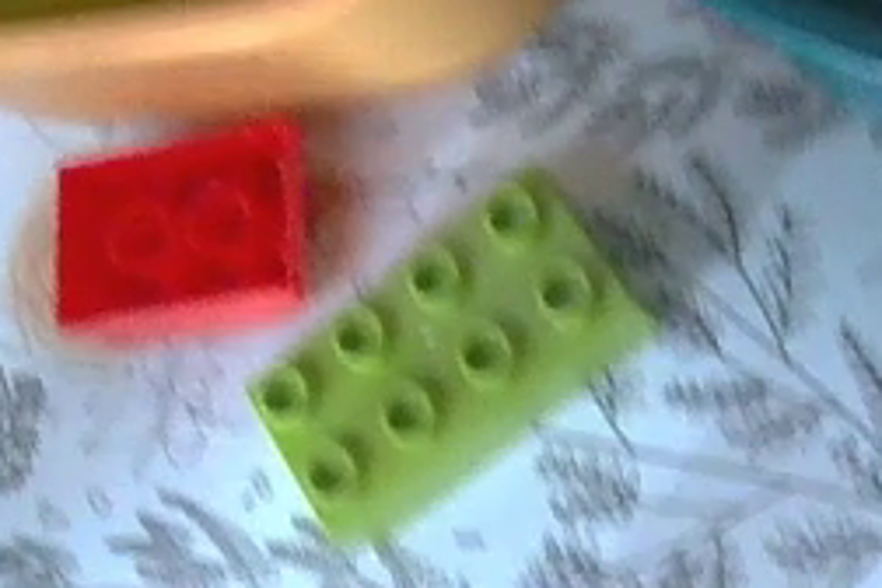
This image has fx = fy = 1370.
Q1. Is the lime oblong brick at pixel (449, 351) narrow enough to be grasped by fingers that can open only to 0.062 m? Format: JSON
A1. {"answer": true}

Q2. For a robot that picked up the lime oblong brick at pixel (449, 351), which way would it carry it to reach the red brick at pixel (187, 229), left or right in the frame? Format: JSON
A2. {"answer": "left"}

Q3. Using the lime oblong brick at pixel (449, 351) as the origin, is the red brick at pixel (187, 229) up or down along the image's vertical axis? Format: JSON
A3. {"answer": "up"}

